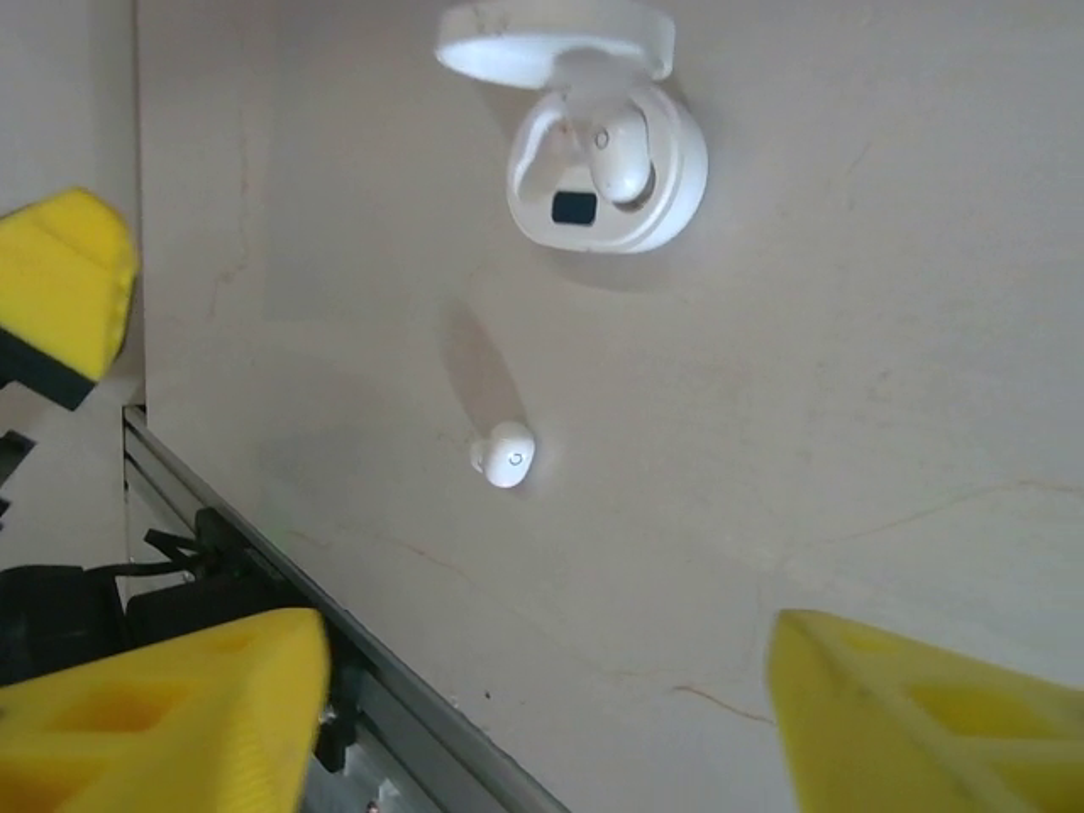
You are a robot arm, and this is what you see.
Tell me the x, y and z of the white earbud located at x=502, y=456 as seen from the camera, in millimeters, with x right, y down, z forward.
(-11, 16, 209)

